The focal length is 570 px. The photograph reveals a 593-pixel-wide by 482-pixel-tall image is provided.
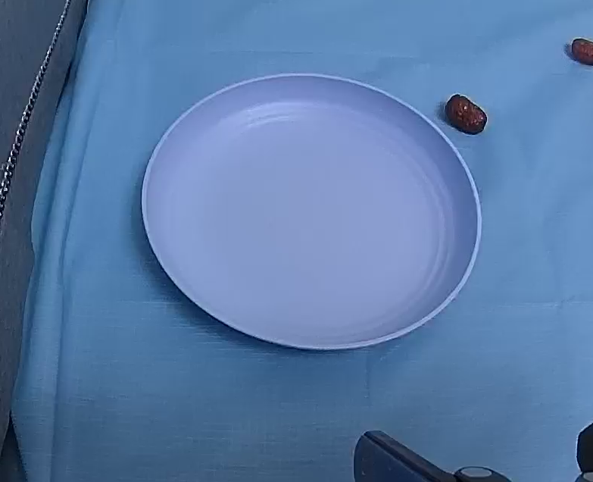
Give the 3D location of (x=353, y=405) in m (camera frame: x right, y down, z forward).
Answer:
(0.031, 0.084, 0.284)

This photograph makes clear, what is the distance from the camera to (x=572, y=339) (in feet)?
1.028

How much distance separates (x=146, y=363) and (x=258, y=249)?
0.302ft

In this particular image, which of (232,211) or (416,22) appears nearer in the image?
(232,211)

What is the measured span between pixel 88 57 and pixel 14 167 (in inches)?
5.29

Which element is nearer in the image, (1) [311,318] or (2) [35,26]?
(1) [311,318]

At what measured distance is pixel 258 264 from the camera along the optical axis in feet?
1.052

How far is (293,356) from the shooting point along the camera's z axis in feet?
0.966

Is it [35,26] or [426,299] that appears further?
[35,26]

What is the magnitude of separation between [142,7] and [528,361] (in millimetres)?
409

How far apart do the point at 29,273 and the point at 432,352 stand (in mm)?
230

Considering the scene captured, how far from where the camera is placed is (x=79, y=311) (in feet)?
0.955

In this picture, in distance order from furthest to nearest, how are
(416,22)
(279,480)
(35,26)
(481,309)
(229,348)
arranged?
(416,22), (35,26), (481,309), (229,348), (279,480)

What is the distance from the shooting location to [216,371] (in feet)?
0.935

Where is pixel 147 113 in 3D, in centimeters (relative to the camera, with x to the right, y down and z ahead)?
(-10.2, -9.1, 37.9)

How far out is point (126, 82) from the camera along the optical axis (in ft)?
1.291

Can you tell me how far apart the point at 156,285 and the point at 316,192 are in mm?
114

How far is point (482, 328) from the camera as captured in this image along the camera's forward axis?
12.32 inches

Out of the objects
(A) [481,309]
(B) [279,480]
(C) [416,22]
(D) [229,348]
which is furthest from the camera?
(C) [416,22]

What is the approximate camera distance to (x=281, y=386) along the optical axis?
0.936 feet

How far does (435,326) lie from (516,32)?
0.314 m

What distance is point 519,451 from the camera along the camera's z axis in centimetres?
27.6

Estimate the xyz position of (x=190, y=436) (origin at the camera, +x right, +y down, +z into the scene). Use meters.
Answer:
(-0.051, 0.097, 0.266)
